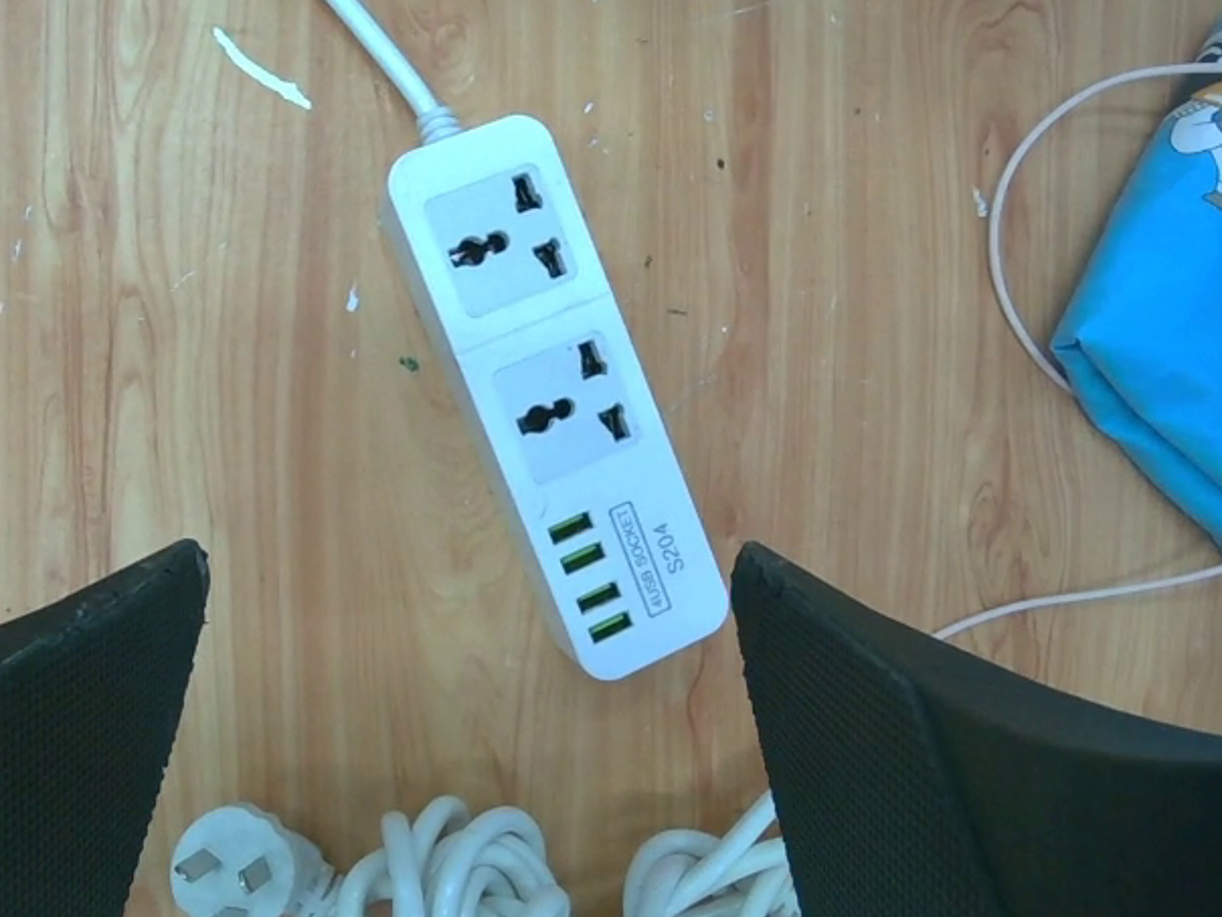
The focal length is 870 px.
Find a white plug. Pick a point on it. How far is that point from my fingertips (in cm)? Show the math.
Where the fingertips would meet: pixel (467, 563), depth ≈ 14.9 cm
White plug: pixel (482, 211), depth ≈ 23.8 cm
Forward = object depth - fingertip depth = 23.8 - 14.9 = 8.9 cm
Right of the fingertips ≈ 0.1 cm
Down from the fingertips ≈ -8.4 cm
Distance = sqrt(forward^2 + right^2 + down^2) = sqrt(8.9^2 + 0.1^2 + (-8.4)^2) = 12.2 cm
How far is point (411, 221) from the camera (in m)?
0.234
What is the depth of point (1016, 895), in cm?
6.7
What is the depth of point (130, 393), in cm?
25.0
